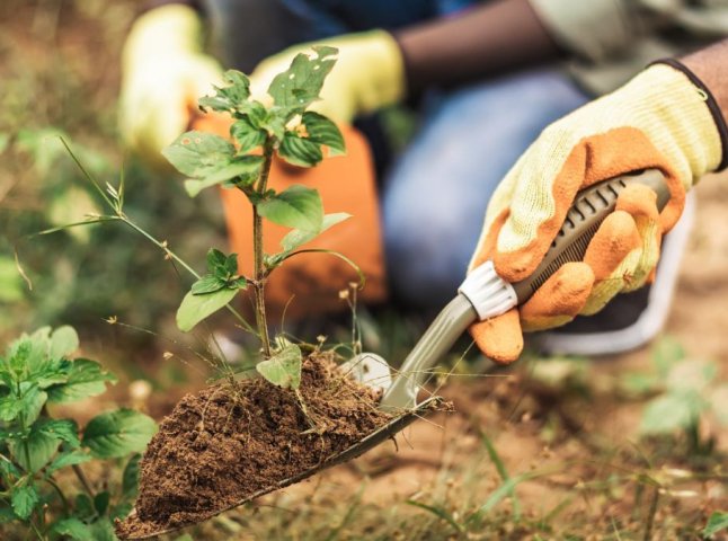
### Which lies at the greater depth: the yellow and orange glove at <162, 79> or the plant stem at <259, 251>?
the yellow and orange glove

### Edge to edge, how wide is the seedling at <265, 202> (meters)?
0.097 m

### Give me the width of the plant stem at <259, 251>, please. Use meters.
0.005 m

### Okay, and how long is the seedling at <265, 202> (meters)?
0.163 m

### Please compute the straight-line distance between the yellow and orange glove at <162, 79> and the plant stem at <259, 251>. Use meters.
0.435 m

